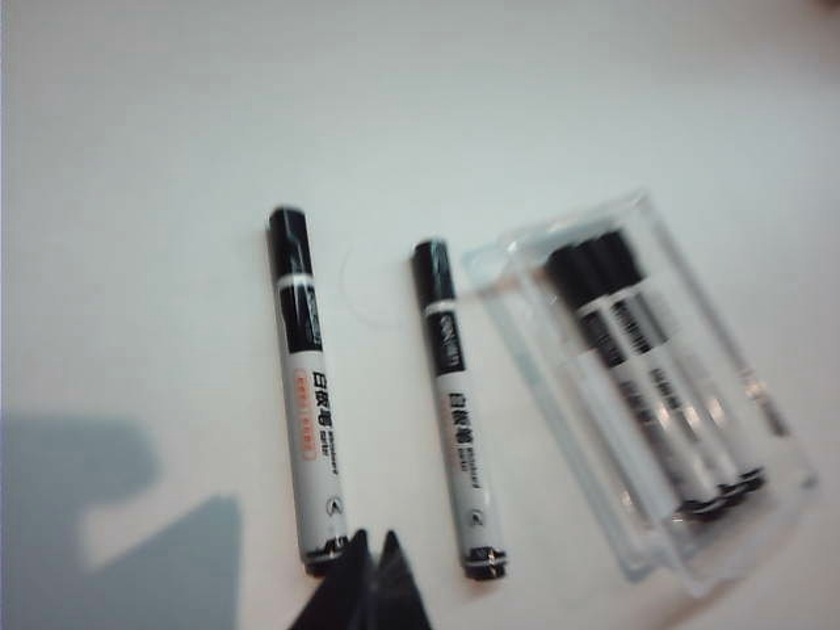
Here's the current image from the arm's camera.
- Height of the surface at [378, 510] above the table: 0 millimetres.
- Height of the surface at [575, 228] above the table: 20 millimetres.
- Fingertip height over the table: 132 millimetres.
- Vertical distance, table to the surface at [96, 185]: 0 millimetres.
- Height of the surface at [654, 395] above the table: 16 millimetres.
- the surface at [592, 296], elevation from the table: 17 millimetres.
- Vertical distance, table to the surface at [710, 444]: 16 millimetres.
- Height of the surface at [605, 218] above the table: 22 millimetres.
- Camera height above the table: 231 millimetres.
